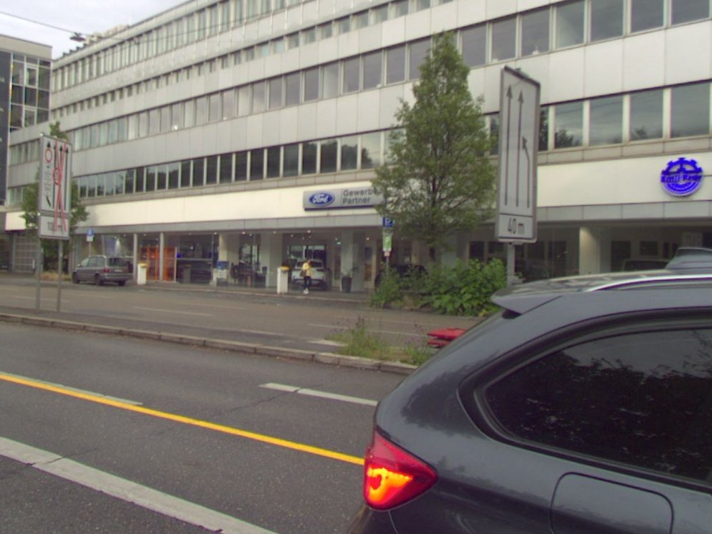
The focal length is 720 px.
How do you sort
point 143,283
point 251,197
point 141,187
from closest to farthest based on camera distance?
point 251,197, point 143,283, point 141,187

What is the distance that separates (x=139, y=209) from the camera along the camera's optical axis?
43.7 metres

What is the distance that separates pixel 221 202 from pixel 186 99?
23.1 ft

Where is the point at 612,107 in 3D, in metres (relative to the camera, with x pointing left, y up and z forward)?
(-8.93, 5.55, 27.39)

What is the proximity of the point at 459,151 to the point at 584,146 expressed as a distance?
4.25m

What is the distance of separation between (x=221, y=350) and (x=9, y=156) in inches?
2187

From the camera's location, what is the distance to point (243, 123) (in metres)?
37.4

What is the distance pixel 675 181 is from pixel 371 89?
17.1 meters

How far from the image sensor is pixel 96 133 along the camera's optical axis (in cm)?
4786

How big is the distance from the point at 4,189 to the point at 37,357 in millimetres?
54909

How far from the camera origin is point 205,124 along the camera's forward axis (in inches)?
1568

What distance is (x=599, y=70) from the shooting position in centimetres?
2578

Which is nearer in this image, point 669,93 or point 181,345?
point 181,345

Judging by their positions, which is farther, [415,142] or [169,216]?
[169,216]

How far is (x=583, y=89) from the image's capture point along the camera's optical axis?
85.5ft

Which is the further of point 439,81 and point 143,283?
point 143,283

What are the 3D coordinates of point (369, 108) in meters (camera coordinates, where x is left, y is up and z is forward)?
(-0.53, 6.78, 32.02)

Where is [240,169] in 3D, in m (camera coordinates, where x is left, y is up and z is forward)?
(6.89, 5.68, 42.43)

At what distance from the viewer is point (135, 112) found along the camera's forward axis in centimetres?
4441

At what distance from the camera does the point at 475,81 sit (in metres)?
28.6

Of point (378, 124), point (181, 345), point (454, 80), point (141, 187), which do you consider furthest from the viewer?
point (141, 187)

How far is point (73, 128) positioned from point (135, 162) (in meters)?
9.23

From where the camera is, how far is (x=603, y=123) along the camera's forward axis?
29.5m
